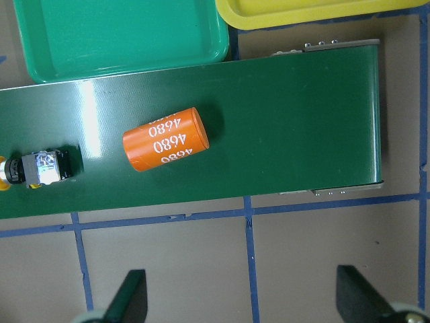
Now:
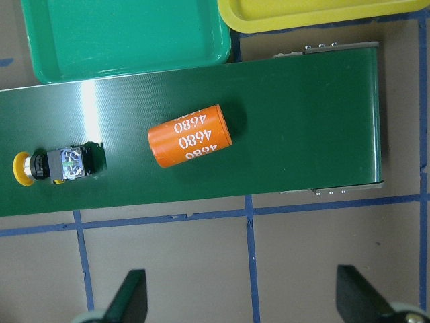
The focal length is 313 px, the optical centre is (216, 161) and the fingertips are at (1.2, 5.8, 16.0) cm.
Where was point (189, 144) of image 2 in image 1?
[164, 148]
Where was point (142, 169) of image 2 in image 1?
[121, 173]
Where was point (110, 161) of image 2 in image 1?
[88, 164]
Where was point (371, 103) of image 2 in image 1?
[371, 102]
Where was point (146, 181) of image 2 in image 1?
[124, 185]
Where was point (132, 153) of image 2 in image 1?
[111, 156]
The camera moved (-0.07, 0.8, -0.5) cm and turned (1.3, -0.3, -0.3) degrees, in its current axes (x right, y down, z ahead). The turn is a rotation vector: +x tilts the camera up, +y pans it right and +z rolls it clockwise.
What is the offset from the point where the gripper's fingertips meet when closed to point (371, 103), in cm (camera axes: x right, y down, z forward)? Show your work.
In image 1: (371, 102)
Lens distortion: small
With the camera's turn undone = (371, 102) rotated by (-1.3, 0.3, 0.3) degrees = (373, 110)
Shift in y = 110 - 103 = 7 px, too small to triangulate
Depth ~ 34.1 cm
Right of the camera = (x - centre x) * depth / focal length = (371 - 216) * 34.1 / 313 = 16.9 cm
Down from the camera = (y - centre y) * depth / focal length = (103 - 161) * 34.1 / 313 = -6.3 cm
From the fingertips = (right, down, depth) - fingertips = (16.9, -6.3, 34.1) - (1.2, 5.8, 16.0) = (15.7, -12.1, 18.1) cm
Between the fingers? no
